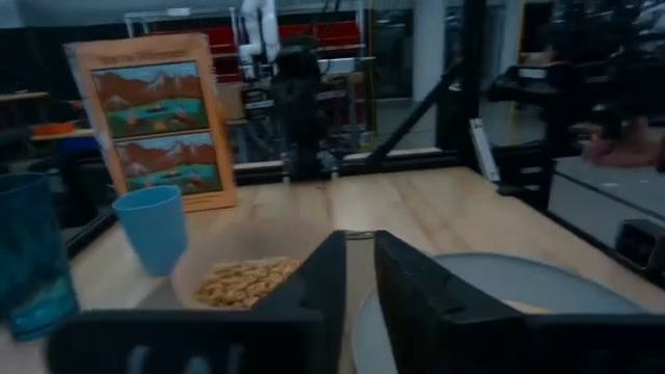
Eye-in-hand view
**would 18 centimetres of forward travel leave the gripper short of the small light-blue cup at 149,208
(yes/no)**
Yes.

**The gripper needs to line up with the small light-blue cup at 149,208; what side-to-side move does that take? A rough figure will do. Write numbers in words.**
Twenty-three centimetres to the left.

